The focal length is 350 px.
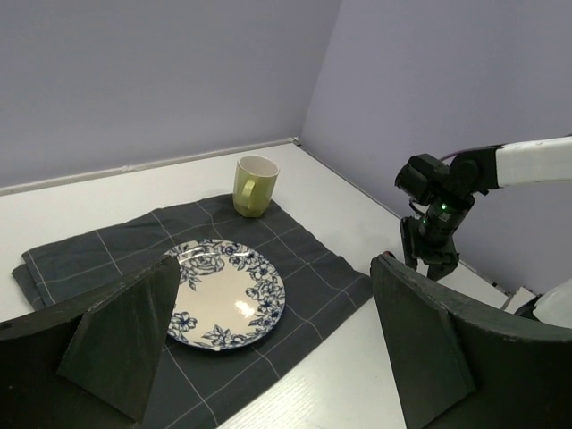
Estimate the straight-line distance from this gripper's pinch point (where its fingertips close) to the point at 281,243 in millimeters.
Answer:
537

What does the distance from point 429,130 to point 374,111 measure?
16.0 centimetres

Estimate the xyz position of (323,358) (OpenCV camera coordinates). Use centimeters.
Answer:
(5.2, 20.5, 51.3)

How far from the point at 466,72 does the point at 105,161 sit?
79.1cm

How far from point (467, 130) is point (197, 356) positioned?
71.2cm

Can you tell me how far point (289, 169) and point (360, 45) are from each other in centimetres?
36.7

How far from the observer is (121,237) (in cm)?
57.6

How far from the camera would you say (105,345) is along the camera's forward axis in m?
0.090

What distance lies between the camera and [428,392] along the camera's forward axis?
9.1cm

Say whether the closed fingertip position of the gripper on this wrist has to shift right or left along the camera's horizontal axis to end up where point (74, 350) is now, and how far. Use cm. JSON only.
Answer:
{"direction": "left", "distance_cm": 4.2}

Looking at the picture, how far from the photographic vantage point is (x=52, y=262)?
508mm

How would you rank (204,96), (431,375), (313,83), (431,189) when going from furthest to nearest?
(313,83)
(204,96)
(431,189)
(431,375)

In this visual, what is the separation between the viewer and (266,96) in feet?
3.054

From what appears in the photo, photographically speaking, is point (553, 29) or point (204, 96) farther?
point (204, 96)

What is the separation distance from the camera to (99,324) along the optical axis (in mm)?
88

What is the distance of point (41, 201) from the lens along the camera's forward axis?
61.1 cm

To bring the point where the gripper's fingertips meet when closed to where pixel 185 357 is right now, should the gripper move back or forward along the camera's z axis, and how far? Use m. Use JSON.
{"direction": "forward", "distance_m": 0.308}

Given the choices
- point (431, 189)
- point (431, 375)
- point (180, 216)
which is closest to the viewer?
point (431, 375)

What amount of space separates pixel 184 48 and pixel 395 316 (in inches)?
28.95

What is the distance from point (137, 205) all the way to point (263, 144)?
1.480 ft

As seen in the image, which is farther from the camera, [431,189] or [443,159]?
[443,159]

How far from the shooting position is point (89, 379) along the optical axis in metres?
0.084

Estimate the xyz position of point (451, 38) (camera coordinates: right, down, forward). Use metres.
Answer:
(0.350, -0.387, 0.741)

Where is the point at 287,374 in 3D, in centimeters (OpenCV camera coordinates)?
(-0.2, 21.3, 48.1)

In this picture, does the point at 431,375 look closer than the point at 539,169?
Yes

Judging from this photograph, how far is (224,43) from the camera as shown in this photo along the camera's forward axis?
2.466 feet

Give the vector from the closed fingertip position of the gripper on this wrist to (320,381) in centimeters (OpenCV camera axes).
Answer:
(5.0, 20.8, 33.4)
